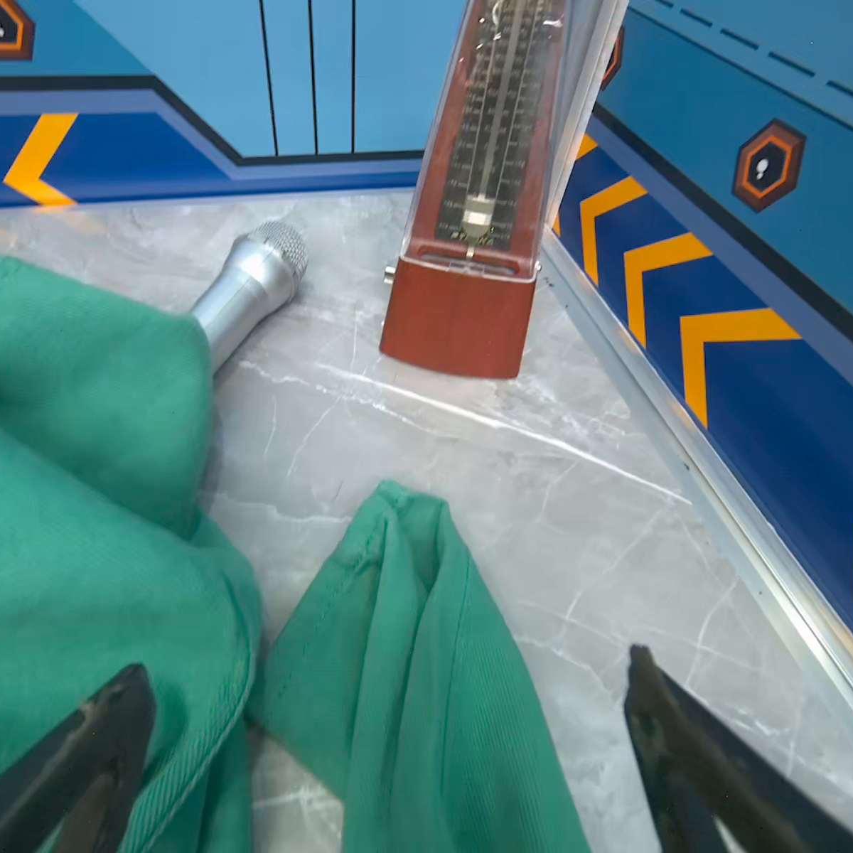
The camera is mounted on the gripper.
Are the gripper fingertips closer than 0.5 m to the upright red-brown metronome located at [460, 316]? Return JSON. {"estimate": true}
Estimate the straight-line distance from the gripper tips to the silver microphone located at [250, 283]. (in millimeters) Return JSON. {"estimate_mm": 264}
